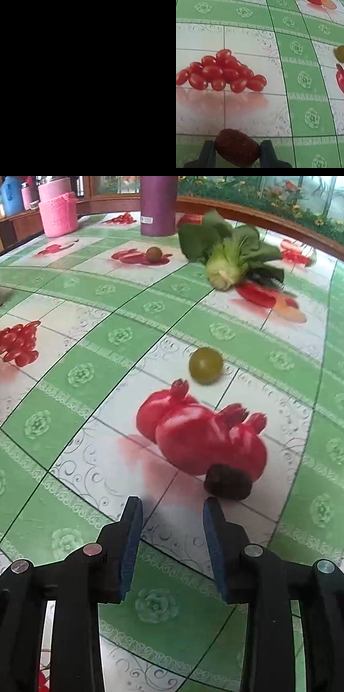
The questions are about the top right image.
Query: is the dark red date seen at x=237, y=151 thinner than 0.07 metres across
Result: Yes.
Query: Compare the depth of the bench seen at x=207, y=20 and the dark red date seen at x=237, y=151. Which is farther?
Result: The bench.
